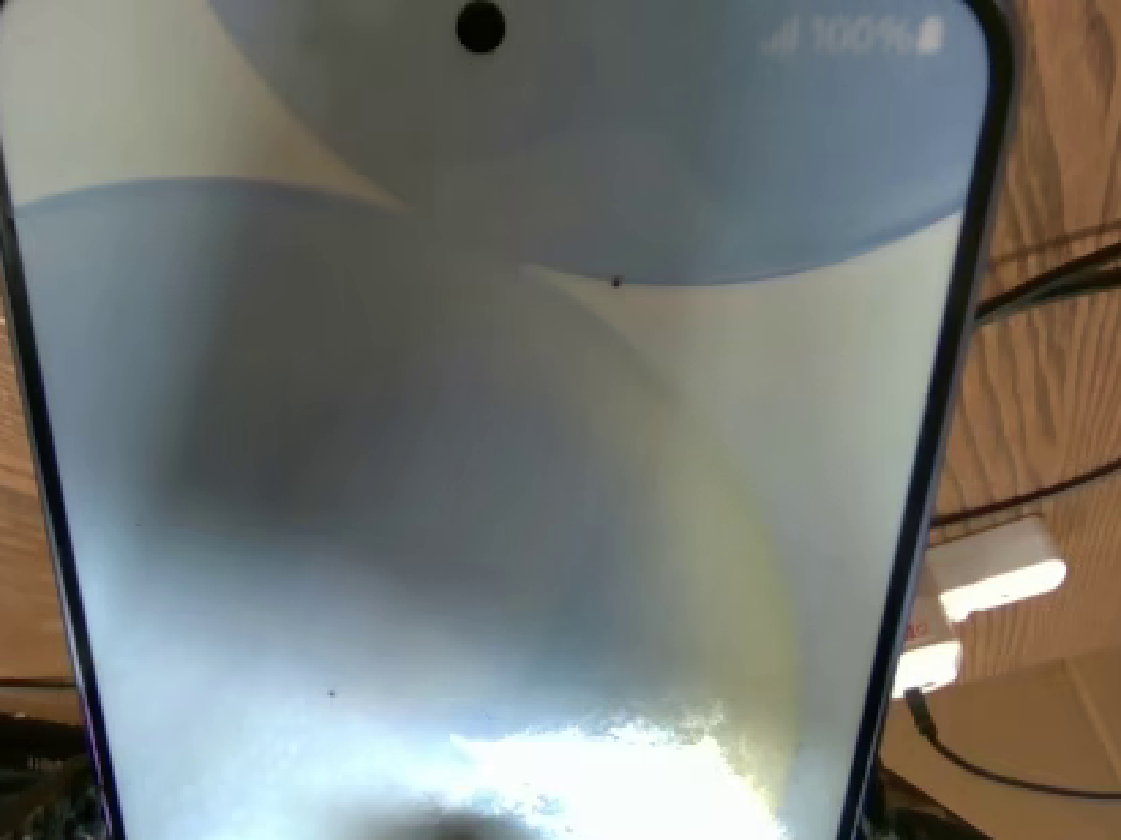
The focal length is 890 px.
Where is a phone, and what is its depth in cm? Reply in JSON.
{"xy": [489, 274], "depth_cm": 6.8}
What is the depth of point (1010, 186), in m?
0.215
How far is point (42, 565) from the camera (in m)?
0.308
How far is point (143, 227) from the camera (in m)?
0.068
